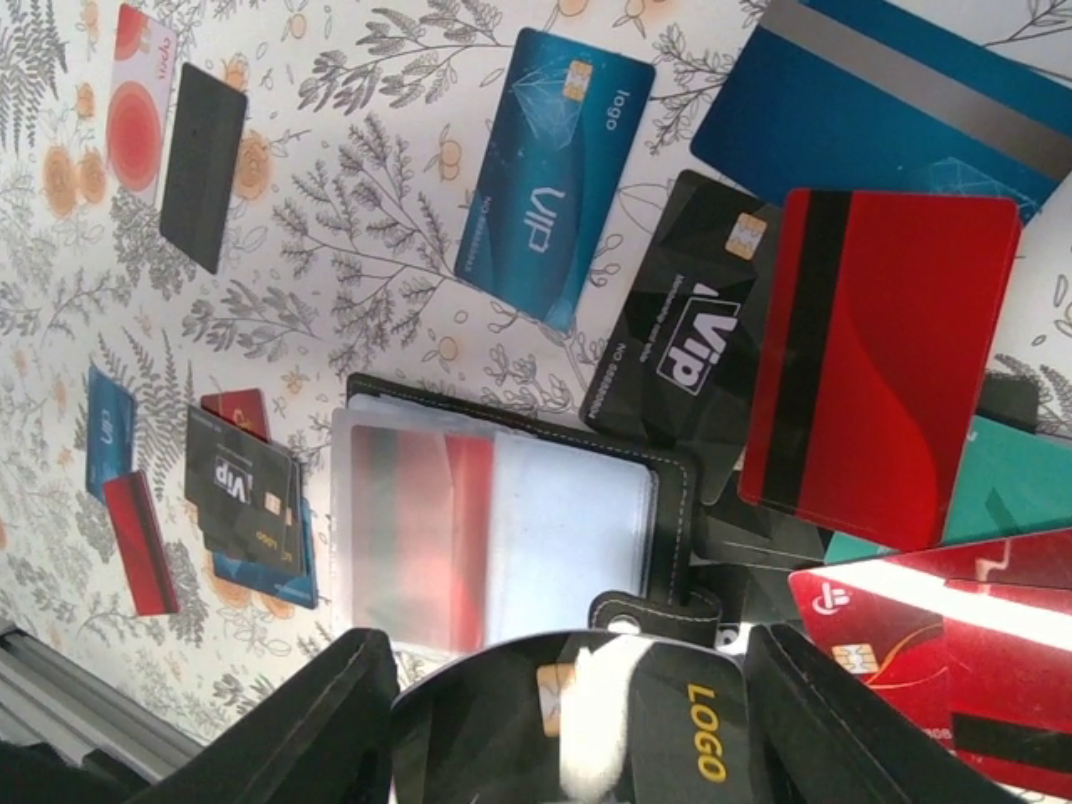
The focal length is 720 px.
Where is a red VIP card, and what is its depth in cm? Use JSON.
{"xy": [893, 260], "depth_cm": 17.8}
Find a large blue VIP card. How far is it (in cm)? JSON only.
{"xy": [578, 87], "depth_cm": 22.3}
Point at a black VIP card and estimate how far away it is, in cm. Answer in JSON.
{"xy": [672, 386], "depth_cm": 21.9}
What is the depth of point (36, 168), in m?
0.43
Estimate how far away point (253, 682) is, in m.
0.38
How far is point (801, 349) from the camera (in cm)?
19.4
